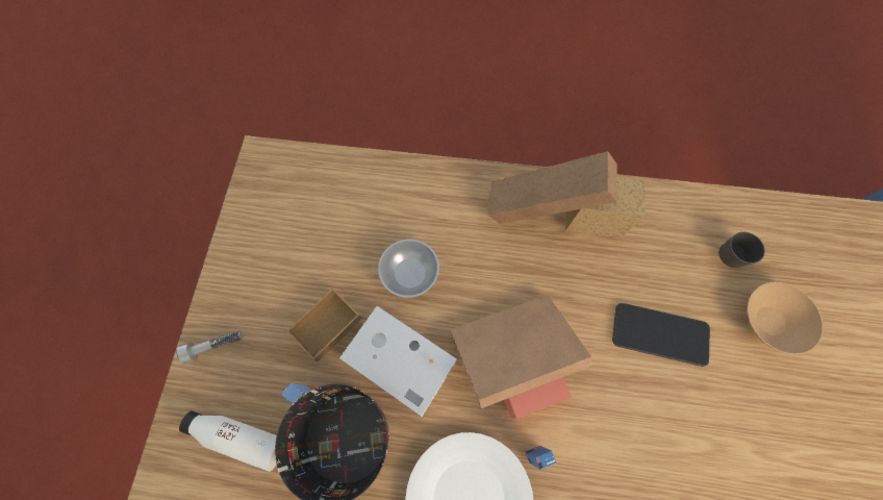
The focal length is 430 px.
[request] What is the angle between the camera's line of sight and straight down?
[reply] 20 deg
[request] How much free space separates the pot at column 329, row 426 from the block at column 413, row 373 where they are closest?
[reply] 19 mm
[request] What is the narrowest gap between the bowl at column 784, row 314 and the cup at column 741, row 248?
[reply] 35 mm
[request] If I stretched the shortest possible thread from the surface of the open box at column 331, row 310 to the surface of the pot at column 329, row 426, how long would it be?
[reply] 56 mm
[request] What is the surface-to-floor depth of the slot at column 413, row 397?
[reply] 21 mm
